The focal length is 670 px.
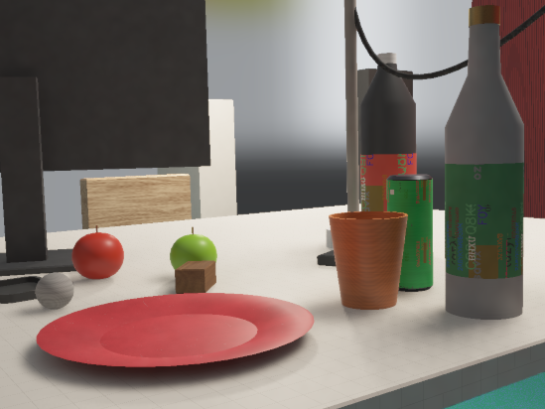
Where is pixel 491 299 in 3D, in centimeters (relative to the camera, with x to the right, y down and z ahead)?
(21.1, 9.1, 63.6)

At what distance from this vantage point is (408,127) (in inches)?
40.11

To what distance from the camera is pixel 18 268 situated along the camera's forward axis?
3.103ft

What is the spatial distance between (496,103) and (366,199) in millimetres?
427

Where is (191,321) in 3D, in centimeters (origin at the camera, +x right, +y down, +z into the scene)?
(-7.9, 11.3, 65.2)

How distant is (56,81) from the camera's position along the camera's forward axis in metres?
1.01

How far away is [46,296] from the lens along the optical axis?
716mm

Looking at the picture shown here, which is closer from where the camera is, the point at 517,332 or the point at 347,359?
the point at 347,359

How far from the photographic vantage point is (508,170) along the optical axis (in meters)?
0.63

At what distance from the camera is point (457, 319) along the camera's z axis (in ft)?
2.11

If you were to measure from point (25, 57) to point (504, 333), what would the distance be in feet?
2.55

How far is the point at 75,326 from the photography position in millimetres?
619

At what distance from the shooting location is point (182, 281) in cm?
79.3

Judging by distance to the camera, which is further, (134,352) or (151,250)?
(151,250)

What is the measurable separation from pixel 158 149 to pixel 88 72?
15.4 cm

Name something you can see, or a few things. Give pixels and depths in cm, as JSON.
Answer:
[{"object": "can", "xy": [419, 227], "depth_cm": 75.8}, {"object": "plate", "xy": [175, 330], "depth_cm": 62.2}, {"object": "ball", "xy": [55, 291], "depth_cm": 71.7}, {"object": "bottle", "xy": [483, 185], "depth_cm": 62.8}]

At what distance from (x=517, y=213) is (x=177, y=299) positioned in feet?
1.17

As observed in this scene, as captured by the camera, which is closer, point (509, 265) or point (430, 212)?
point (509, 265)
